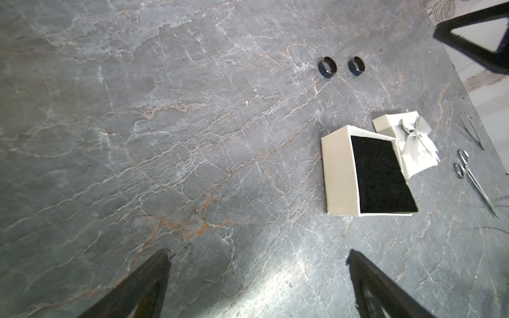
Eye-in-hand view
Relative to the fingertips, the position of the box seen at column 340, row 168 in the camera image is higher.
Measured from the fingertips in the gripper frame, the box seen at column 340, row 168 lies 72 mm to the right, 9 mm up and 74 mm forward.
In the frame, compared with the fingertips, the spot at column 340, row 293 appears lower.
